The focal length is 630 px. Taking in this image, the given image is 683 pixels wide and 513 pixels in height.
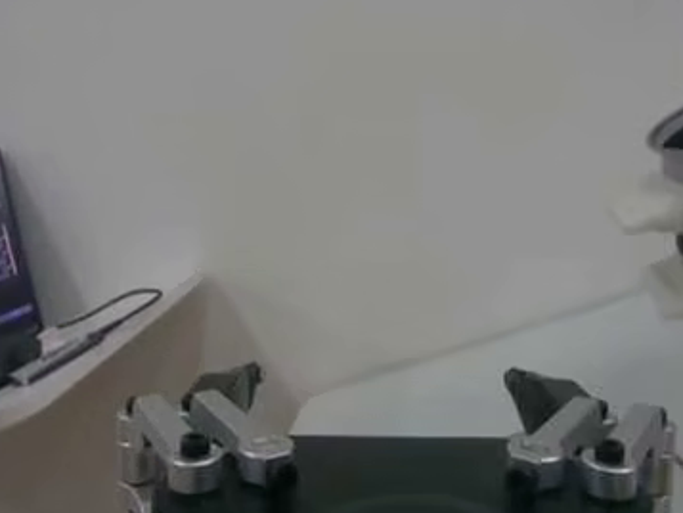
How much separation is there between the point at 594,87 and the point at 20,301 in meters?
0.740

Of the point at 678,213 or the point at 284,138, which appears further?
the point at 284,138

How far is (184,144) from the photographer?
2.522 feet

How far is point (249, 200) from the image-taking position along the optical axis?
30.27 inches

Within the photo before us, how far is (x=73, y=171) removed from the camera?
0.810m

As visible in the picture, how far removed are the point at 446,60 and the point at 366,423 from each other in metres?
0.403

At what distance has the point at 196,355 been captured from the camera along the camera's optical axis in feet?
2.750

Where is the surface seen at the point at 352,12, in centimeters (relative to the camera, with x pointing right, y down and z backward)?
(1.3, -27.1, -68.6)

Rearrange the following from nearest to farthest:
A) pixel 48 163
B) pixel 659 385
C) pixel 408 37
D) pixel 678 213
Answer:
pixel 678 213
pixel 659 385
pixel 408 37
pixel 48 163

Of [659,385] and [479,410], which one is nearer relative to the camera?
[659,385]

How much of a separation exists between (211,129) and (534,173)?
38.2 centimetres

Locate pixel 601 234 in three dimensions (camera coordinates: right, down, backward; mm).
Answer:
(290, -25, -691)

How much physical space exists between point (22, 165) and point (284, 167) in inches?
14.02

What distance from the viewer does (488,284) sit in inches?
28.90

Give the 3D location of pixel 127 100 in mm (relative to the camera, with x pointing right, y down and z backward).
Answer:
(-263, -192, -771)

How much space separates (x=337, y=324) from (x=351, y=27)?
0.352 m

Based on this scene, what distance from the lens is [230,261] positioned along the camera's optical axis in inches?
31.28

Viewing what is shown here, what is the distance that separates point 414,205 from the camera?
72.8 cm

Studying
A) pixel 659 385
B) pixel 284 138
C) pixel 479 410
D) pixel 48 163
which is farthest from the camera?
pixel 48 163

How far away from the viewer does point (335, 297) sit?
2.553 ft

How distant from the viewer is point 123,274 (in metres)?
0.831

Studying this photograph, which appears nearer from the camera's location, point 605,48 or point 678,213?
point 678,213

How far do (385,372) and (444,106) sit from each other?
12.86 inches
